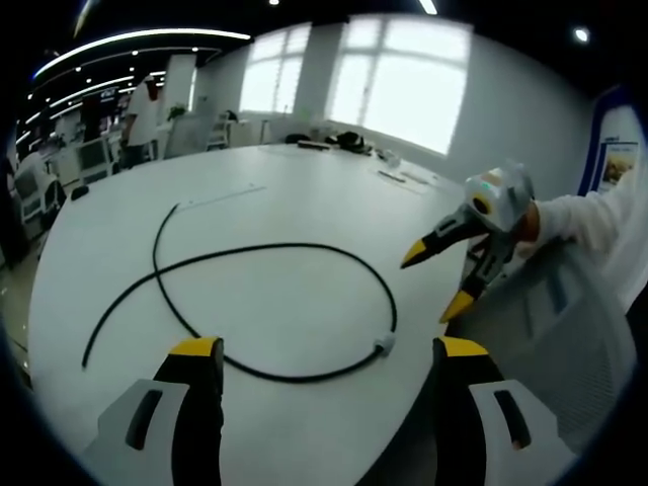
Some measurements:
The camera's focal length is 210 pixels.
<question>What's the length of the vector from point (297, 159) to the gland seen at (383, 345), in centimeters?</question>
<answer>92.8</answer>
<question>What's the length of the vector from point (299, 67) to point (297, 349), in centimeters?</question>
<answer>339.4</answer>
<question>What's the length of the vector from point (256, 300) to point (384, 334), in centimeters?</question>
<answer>17.5</answer>
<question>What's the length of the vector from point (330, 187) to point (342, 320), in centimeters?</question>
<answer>51.3</answer>
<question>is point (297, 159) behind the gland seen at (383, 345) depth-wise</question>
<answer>yep</answer>
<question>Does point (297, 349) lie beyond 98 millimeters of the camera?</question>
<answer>yep</answer>
